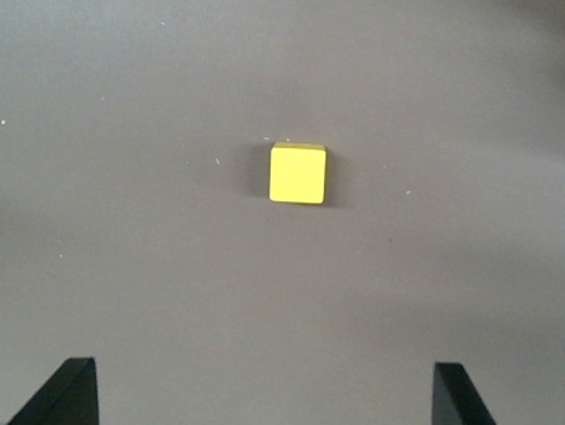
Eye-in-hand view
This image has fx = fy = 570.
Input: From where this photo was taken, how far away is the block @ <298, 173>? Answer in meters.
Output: 0.527 meters.
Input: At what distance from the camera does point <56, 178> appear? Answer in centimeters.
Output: 59.4 centimeters.
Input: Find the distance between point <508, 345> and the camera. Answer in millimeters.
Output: 598 millimeters.
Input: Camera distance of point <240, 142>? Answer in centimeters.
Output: 57.3 centimeters.
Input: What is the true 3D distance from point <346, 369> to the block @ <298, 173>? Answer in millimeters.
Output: 227 millimeters.
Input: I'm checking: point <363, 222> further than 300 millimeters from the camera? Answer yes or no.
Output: Yes.
